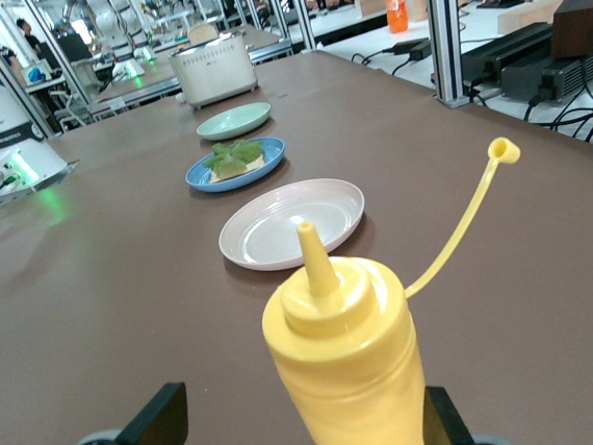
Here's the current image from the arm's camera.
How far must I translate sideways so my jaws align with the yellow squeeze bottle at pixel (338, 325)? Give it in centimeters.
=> right by 1.2
